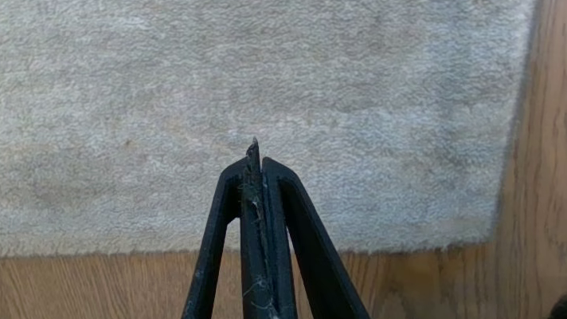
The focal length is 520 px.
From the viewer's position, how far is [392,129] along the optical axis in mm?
471

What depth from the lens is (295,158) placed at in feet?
1.561

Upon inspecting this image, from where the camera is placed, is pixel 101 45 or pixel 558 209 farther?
pixel 558 209

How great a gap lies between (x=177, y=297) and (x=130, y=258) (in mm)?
64

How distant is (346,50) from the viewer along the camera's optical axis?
454mm

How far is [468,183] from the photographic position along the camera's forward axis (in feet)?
1.599

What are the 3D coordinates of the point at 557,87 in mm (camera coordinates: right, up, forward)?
(233, 61, 488)

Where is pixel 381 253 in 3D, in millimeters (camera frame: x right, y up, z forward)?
(95, -94, 524)

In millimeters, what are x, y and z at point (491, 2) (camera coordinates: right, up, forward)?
(164, 124, 451)

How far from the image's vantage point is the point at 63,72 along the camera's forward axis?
1.434ft

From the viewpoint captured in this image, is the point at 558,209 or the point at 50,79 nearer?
the point at 50,79

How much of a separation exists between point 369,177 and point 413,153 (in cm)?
4.3

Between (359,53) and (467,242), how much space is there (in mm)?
205

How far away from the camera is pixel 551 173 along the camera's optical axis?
0.511 meters

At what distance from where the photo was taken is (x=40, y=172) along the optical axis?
18.13 inches

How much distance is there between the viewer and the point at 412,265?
529 mm

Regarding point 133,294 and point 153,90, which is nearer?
point 153,90

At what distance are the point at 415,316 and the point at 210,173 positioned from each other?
26.2 cm

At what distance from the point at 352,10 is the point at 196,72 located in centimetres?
13.8

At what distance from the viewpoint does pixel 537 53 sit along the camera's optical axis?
0.479 metres

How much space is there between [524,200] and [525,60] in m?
0.133
